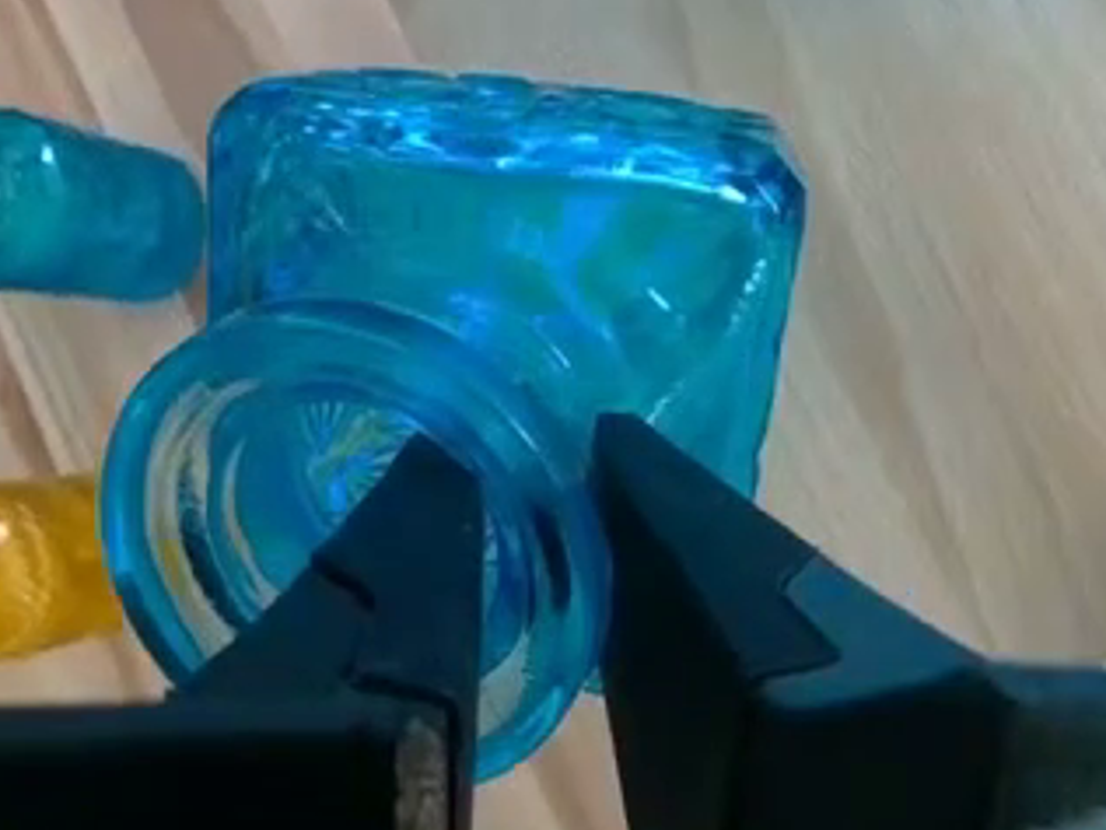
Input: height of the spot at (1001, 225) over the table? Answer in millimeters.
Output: 0
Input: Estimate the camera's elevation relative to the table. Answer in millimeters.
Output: 226
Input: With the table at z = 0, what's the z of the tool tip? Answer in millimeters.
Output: 121
